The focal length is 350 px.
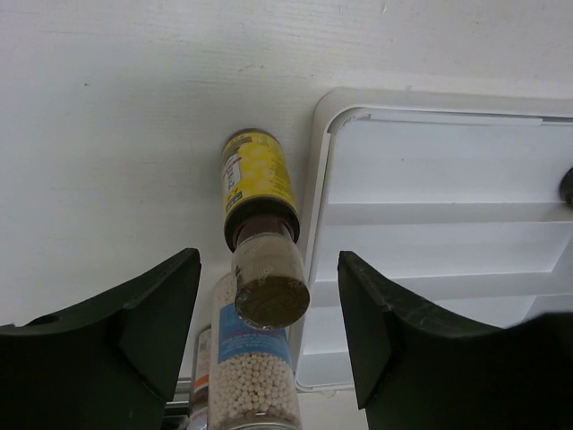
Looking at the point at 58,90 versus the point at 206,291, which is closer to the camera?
the point at 58,90

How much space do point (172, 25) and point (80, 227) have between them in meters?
0.164

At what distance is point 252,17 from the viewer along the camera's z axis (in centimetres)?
21.2

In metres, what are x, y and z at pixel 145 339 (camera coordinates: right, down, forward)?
(-0.036, 0.032, 0.093)

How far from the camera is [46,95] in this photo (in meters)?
0.219

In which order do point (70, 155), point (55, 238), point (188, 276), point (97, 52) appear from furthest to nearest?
point (55, 238) → point (70, 155) → point (97, 52) → point (188, 276)

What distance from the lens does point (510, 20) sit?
9.04 inches

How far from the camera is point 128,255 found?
0.941 feet

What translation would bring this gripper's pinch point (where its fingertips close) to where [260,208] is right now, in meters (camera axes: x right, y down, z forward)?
(-0.003, -0.021, 0.008)

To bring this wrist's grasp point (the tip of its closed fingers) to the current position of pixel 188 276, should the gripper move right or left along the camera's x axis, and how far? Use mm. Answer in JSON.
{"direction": "left", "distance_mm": 29}

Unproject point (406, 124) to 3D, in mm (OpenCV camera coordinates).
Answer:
(90, -67, 249)

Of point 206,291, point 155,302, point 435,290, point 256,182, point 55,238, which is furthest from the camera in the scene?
point 435,290

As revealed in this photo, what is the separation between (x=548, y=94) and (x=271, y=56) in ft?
0.684

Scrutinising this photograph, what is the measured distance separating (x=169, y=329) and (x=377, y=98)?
191 mm

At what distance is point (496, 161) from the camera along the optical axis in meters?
0.275

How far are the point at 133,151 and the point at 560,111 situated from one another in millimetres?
294

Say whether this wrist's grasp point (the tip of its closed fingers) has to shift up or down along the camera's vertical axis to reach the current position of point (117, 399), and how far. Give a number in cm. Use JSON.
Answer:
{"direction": "down", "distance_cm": 2.4}

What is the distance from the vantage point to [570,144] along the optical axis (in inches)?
10.87

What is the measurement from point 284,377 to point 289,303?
126mm

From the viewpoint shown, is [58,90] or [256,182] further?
[58,90]

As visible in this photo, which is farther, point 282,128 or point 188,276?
point 282,128

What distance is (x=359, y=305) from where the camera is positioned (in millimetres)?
108

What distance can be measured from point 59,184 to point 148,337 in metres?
0.205

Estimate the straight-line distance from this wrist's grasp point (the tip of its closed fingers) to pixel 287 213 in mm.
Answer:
23

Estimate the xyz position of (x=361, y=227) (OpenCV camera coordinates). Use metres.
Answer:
(0.068, 0.007, 0.292)

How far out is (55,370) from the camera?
0.187 feet

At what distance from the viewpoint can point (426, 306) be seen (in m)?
0.087
